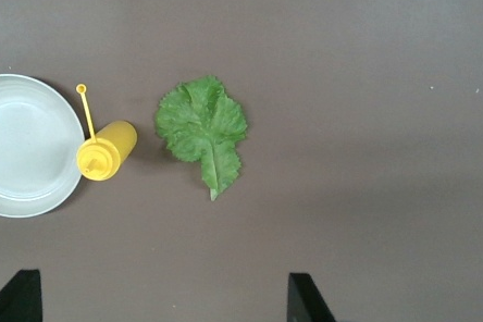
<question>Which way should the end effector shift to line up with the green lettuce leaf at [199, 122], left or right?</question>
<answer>Right</answer>
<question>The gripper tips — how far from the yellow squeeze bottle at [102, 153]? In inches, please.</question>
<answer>11.3 in</answer>
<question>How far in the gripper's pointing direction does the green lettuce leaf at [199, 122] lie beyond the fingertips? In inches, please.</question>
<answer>16.0 in</answer>
